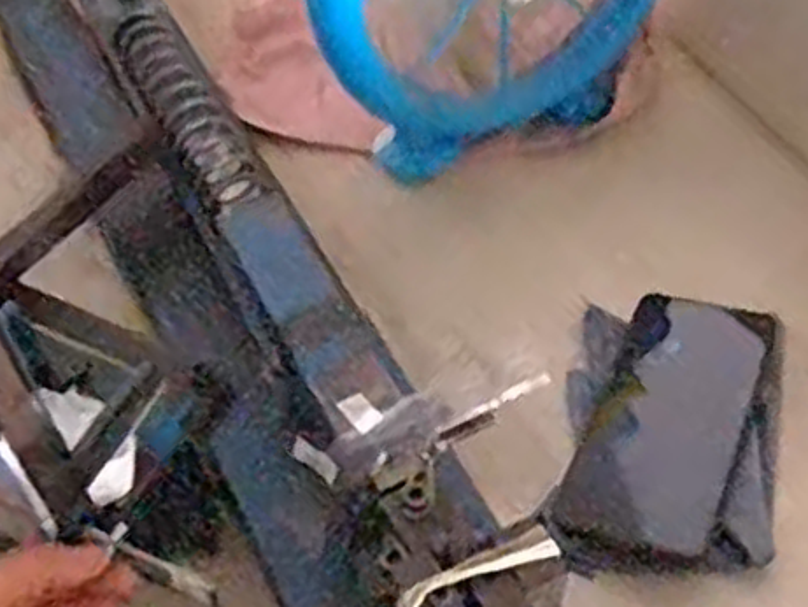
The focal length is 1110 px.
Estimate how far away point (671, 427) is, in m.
0.565
